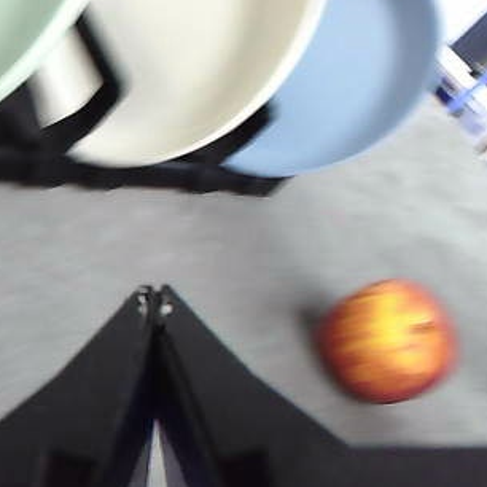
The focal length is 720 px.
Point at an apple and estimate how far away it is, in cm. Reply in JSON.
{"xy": [387, 339], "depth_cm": 42.3}
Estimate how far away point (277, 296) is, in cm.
47.5
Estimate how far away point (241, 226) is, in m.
0.503
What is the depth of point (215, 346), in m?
0.105
